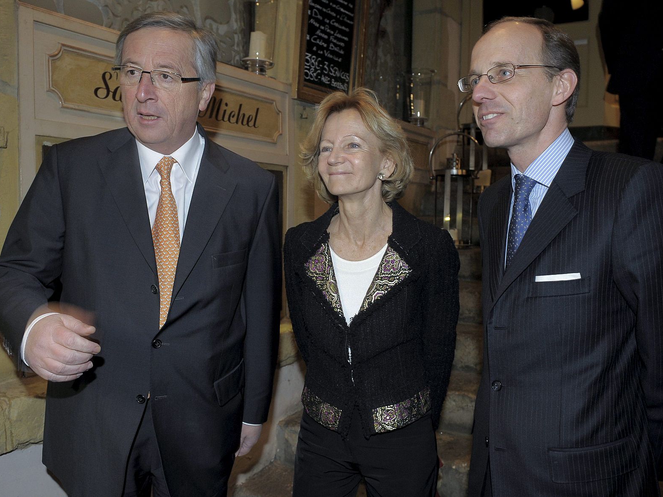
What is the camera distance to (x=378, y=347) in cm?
181

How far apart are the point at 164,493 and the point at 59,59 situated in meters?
1.72

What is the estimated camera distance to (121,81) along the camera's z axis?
5.46ft

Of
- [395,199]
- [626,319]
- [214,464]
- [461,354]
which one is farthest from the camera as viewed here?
[461,354]

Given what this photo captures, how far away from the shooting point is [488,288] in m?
1.64

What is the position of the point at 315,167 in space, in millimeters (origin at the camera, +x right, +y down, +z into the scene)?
(-61, -316, 2172)

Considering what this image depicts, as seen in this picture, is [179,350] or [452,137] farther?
[452,137]

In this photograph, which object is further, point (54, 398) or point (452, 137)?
point (452, 137)

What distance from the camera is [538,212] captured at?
4.82ft

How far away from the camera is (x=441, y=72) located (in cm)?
600

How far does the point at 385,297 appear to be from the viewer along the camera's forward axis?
1.83 m

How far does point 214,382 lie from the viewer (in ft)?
5.49

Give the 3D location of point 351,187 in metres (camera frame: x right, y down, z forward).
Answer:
(0.07, -0.21, 1.91)

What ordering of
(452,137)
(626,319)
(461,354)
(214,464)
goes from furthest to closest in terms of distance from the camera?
(452,137) > (461,354) > (214,464) > (626,319)

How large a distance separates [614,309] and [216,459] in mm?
1198

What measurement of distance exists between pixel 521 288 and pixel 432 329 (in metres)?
0.53

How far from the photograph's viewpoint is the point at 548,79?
5.13ft

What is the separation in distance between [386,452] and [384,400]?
16cm

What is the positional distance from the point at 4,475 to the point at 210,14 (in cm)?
255

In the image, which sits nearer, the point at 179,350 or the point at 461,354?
the point at 179,350

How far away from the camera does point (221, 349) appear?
1.69 m

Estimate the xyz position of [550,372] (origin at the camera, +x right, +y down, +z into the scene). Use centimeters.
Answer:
(55, 32, 142)

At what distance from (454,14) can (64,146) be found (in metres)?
5.64
